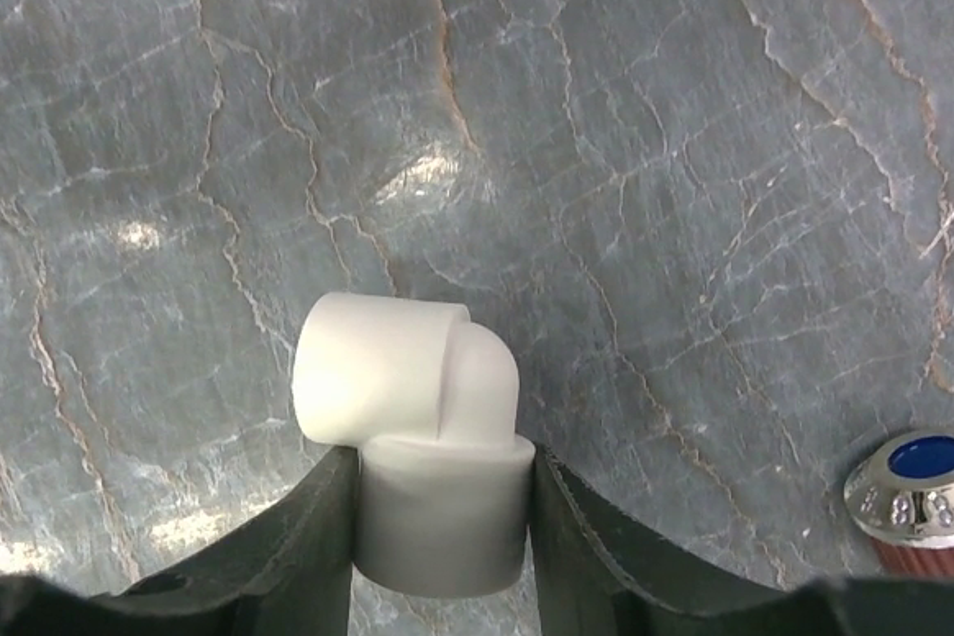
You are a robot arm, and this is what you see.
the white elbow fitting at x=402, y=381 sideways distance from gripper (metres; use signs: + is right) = -0.008
